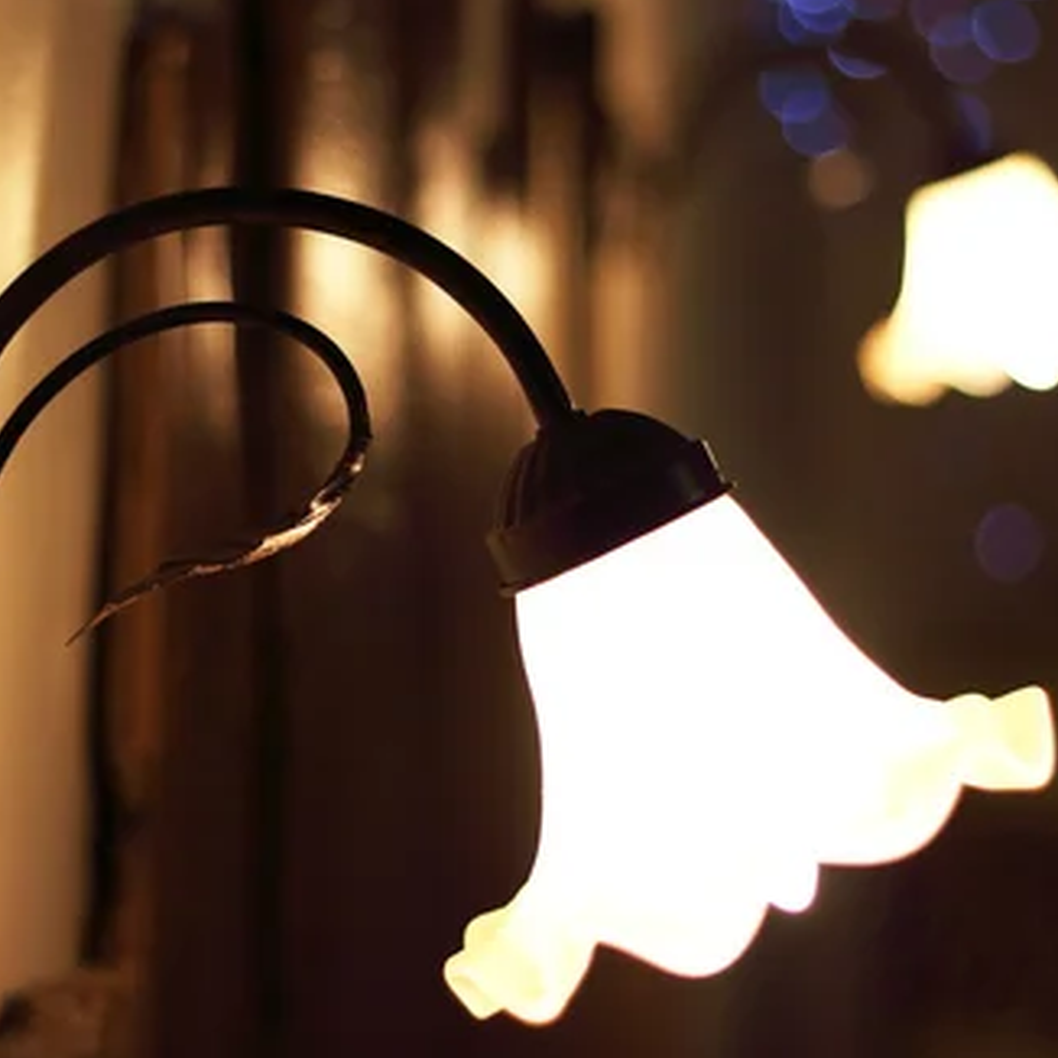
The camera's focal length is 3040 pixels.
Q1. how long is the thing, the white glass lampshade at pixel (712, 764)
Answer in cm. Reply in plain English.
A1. Roughly 14.3 cm at its longest.

